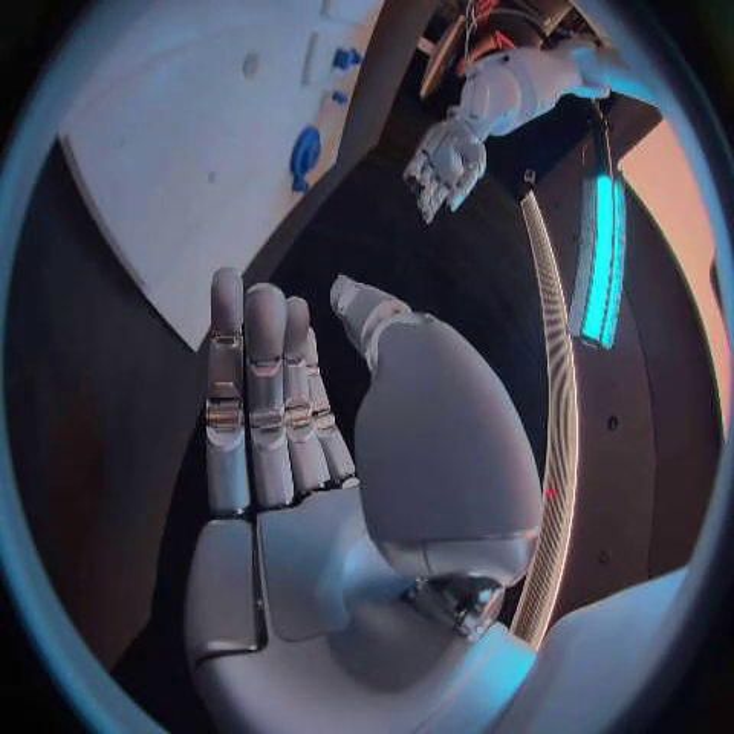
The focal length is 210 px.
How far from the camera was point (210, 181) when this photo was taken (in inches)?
4.33

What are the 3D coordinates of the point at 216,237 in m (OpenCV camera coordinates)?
(-0.139, -0.099, 0.153)

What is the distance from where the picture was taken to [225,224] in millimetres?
157

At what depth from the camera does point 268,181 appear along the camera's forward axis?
0.188m

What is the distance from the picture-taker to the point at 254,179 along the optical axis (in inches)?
6.45

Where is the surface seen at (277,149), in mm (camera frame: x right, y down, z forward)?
(-93, -193, 167)

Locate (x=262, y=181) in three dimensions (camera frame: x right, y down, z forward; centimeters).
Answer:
(-11.0, -16.5, 17.7)

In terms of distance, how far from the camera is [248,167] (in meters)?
0.144

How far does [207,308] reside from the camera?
0.188m

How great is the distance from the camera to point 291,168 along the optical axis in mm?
216

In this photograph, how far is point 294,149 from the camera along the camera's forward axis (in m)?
0.195

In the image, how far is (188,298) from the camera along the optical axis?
0.150 metres
